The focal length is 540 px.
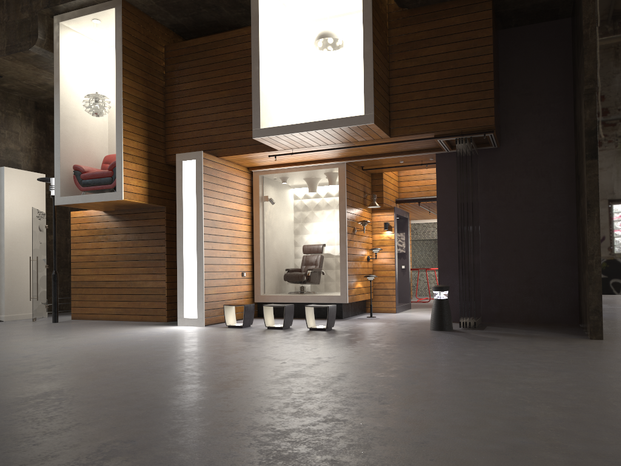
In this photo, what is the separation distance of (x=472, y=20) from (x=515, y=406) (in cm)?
654

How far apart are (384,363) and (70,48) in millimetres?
8682

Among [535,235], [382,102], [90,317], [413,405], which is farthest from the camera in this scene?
[90,317]

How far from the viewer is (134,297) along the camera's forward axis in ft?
34.8

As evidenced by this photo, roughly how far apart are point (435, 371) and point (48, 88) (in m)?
11.0

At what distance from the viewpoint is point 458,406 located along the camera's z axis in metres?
3.67

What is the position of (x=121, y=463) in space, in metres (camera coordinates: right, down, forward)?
(-0.93, 1.01, 2.65)

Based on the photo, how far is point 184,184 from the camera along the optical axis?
9.59 m

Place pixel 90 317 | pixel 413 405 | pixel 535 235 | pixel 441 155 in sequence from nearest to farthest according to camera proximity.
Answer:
pixel 413 405 < pixel 535 235 < pixel 441 155 < pixel 90 317

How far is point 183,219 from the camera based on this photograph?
959 cm

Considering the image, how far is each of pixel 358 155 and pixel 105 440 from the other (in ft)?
25.5

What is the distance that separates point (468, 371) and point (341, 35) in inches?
238

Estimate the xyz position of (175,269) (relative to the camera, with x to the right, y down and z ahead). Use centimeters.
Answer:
(-266, 19, 1058)

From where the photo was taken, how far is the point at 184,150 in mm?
10199

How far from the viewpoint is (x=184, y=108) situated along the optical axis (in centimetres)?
1021

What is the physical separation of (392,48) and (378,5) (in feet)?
2.34

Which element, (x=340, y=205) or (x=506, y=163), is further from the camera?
(x=340, y=205)

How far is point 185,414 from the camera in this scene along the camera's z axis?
3573 mm

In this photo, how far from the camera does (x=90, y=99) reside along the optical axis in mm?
9755

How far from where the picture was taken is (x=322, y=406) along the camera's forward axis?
3726 millimetres

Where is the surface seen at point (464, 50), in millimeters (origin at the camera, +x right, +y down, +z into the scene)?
(2354, -3189, 8193)

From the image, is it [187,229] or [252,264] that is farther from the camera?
[252,264]

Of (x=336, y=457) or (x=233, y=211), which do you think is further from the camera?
(x=233, y=211)
